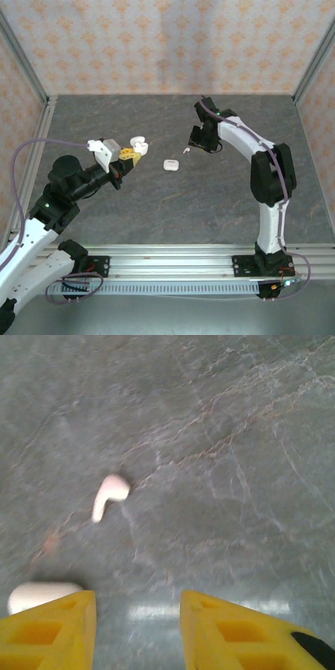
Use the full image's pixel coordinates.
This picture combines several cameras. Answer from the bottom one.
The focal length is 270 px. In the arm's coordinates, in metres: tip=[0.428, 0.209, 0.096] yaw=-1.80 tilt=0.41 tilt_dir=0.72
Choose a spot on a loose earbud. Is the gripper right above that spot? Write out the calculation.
Loose earbud: at (109, 494)
Going straight down, the gripper lands at: (179, 535)
Error right in the image: about -0.039 m
Error up in the image: about 0.024 m
Image right, in the arm's axes = (cos(yaw), sin(yaw)) = (cos(-1.80), sin(-1.80)) = (-0.227, -0.974)
Image up, in the arm's axes = (-sin(yaw), cos(yaw)) = (0.974, -0.227)
Move = error right * image right + error up * image up = -0.039 * (-0.227, -0.974) + 0.024 * (0.974, -0.227) = (0.032, 0.033) m
New position = tip + move = (0.428, 0.209) + (0.032, 0.033) = (0.460, 0.242) m
Distance to move = sqrt(0.032^2 + 0.033^2) = 0.046 m
Lined up (within 0.02 m)? 0.046 >= 0.02, so no
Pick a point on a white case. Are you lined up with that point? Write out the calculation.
White case: at (40, 595)
Going straight down, the gripper lands at: (179, 535)
Error right in the image: about -0.087 m
Error up in the image: about -0.046 m
Image right, in the arm's axes = (cos(yaw), sin(yaw)) = (cos(-1.80), sin(-1.80)) = (-0.227, -0.974)
Image up, in the arm's axes = (-sin(yaw), cos(yaw)) = (0.974, -0.227)
Move = error right * image right + error up * image up = -0.087 * (-0.227, -0.974) + (-0.046) * (0.974, -0.227) = (-0.025, 0.095) m
New position = tip + move = (0.428, 0.209) + (-0.025, 0.095) = (0.403, 0.304) m
Distance to move = sqrt((-0.025)^2 + 0.095^2) = 0.098 m
Lined up (within 0.02 m)? 0.098 >= 0.02, so no
